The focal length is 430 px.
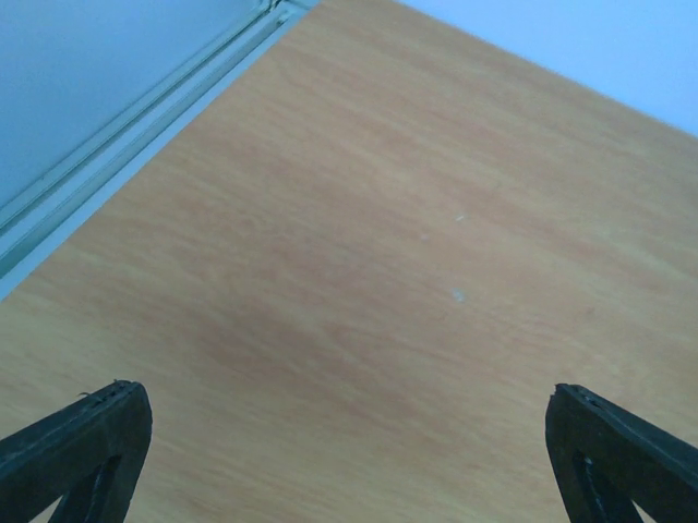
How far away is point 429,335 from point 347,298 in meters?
0.049

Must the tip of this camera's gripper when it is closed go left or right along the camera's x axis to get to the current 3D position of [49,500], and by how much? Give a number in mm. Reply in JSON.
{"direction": "left", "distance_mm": 47}

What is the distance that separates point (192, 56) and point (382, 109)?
0.159m

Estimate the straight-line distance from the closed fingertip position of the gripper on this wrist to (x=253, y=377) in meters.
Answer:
0.114

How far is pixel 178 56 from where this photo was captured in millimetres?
333

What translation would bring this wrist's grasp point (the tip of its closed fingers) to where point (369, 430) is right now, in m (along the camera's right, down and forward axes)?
(0.010, 0.046, 0.102)

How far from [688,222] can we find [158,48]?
0.435 m

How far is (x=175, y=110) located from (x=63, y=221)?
110 mm

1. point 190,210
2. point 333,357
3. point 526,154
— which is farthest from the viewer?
point 526,154

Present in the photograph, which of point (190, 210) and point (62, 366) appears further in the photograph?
point (190, 210)

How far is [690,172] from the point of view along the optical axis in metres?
0.380

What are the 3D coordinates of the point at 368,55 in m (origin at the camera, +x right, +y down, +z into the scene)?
(0.020, -0.176, 0.367)

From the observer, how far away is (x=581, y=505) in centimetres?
8.0

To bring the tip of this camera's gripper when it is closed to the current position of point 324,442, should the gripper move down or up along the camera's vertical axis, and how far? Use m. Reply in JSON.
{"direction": "down", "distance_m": 0.049}

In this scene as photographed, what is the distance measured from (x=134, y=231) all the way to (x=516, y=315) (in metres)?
0.220

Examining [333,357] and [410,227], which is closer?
[333,357]

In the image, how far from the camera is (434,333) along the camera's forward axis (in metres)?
0.233

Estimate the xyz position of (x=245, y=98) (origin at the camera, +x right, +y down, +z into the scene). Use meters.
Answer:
(-0.071, -0.114, 0.302)

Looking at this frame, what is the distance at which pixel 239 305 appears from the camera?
8.53 inches

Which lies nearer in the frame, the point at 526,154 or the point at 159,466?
the point at 159,466

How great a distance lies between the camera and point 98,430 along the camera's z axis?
7.8cm

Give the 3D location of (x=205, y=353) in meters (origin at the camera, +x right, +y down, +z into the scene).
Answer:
(-0.066, 0.045, 0.200)

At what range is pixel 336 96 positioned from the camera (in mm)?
326

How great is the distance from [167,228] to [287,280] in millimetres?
71

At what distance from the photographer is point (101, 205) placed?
9.10 inches

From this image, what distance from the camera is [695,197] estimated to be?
361 millimetres

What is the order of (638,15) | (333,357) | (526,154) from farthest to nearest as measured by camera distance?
(638,15) → (526,154) → (333,357)
